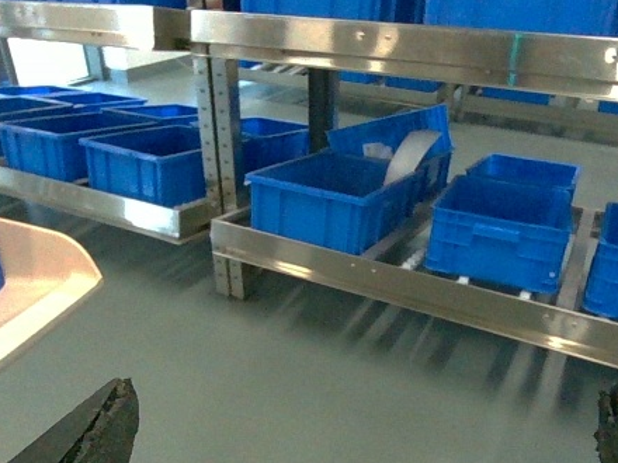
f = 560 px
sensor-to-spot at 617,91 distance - 100.5 cm.
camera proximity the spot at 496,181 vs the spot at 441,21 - The spot at 441,21.
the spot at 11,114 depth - 222.6 cm.
